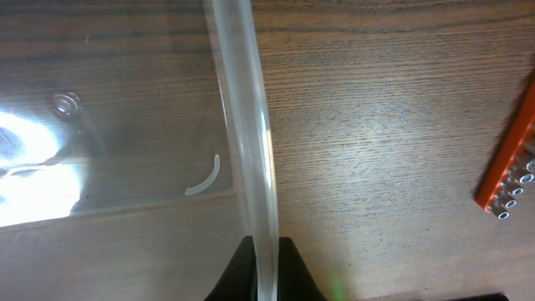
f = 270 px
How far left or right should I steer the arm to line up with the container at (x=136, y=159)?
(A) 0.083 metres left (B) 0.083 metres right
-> A
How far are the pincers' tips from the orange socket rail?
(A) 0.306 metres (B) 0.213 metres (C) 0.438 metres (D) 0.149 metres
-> B
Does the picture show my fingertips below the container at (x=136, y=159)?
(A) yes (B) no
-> A
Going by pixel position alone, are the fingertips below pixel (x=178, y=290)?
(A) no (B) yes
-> A
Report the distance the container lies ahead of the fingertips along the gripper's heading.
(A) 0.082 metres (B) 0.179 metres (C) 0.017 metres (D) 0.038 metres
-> A
